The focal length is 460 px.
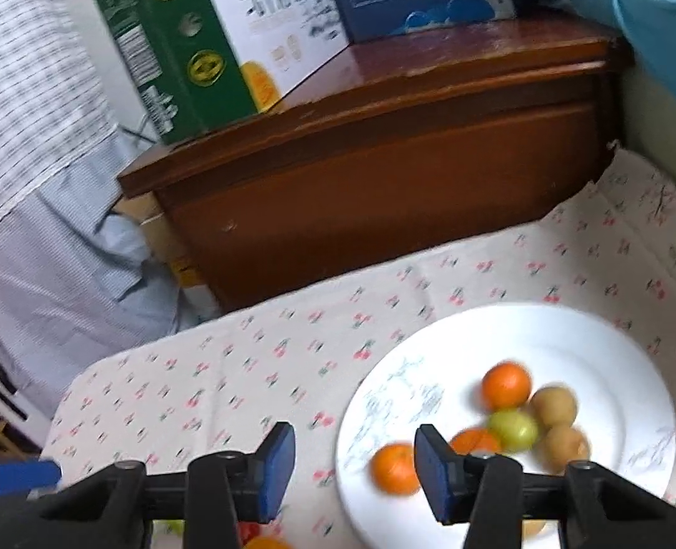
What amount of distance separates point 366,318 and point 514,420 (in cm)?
17.1

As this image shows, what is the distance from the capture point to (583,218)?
361mm

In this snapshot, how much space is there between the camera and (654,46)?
0.23 meters

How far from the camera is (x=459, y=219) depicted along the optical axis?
1.404 ft

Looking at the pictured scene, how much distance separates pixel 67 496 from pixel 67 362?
72.0 centimetres

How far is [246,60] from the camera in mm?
361

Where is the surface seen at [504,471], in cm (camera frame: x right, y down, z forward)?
(3.4, 3.9, 8.3)

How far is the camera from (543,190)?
0.39 metres

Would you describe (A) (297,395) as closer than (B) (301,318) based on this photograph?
Yes

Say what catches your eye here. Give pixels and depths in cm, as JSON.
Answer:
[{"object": "white plate", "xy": [625, 380], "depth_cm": 24.0}, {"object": "green fruit", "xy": [513, 430], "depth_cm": 23.2}]

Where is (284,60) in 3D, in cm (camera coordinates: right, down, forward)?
(-5.3, -21.2, 42.5)

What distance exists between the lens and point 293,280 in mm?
502

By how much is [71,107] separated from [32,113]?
0.231 ft

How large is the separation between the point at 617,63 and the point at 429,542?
0.37 metres

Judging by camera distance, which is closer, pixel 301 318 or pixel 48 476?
pixel 48 476

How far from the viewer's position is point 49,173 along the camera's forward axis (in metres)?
0.57

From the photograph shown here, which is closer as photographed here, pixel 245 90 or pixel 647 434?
pixel 647 434

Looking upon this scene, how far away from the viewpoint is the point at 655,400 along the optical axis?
0.22 metres
